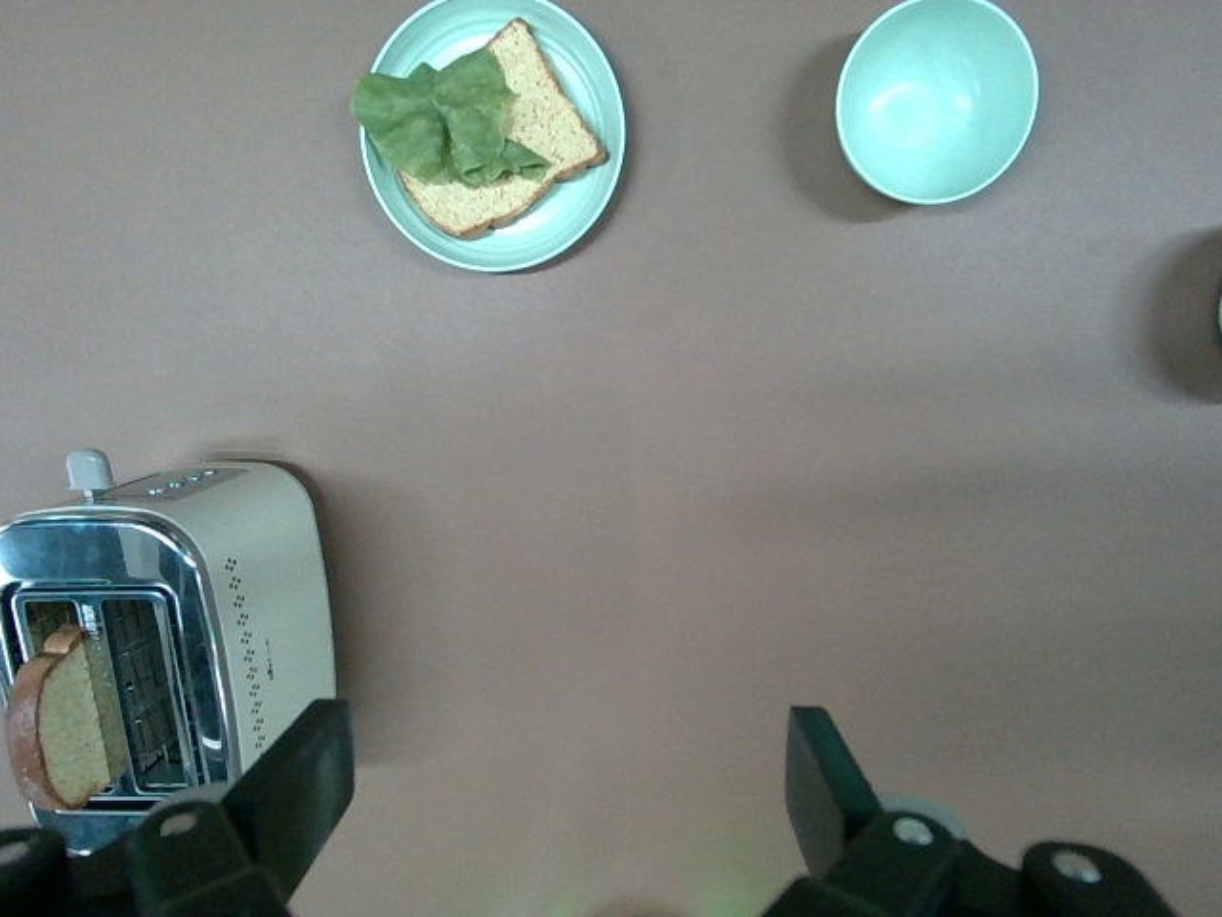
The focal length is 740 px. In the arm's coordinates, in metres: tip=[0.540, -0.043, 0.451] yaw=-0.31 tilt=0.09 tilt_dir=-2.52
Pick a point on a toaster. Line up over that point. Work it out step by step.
Toaster: at (188, 572)
Where the gripper would land: (634, 453)
Gap right in the image ≈ -0.279 m
Gap up in the image ≈ -0.047 m
Image right, in the arm's axes = (cos(yaw), sin(yaw)) = (cos(-0.31), sin(-0.31)) = (0.952, -0.305)
Image up, in the arm's axes = (-sin(yaw), cos(yaw)) = (0.305, 0.952)
Move = gap right × image right + gap up × image up = -0.279 × (0.952, -0.305) + (-0.047) × (0.305, 0.952) = (-0.280, 0.040) m
New position = tip + move = (0.540, -0.043) + (-0.280, 0.040) = (0.260, -0.003) m
Distance to move = √((-0.280)² + 0.040²) = 0.283 m
Lined up already (within 0.02 m)? 0.283 ≥ 0.02, so no
